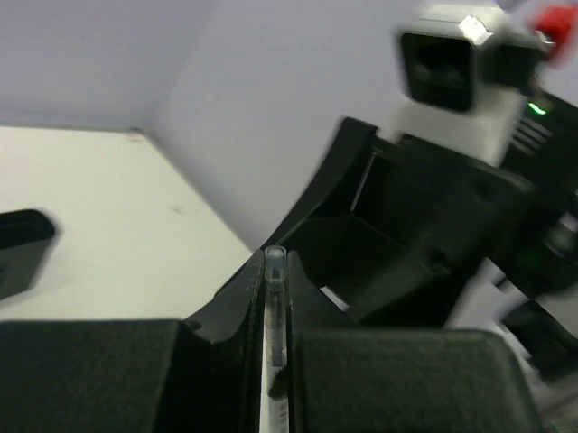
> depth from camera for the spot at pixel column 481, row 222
0.136 meters.
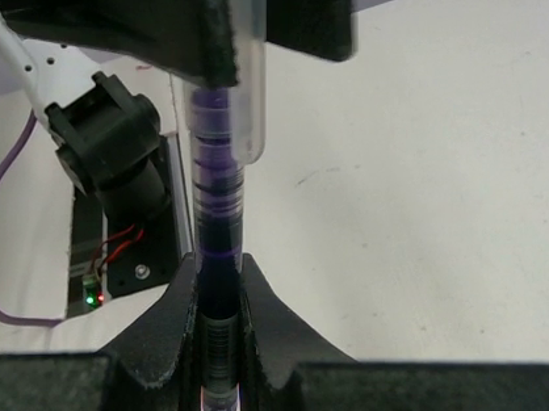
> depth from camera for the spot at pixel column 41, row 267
0.497 meters.
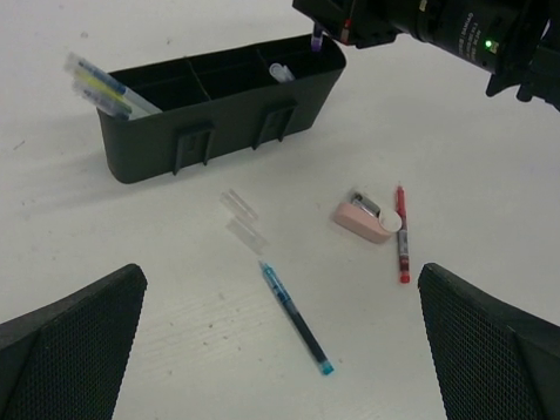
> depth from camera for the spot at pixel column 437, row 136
0.583 meters.
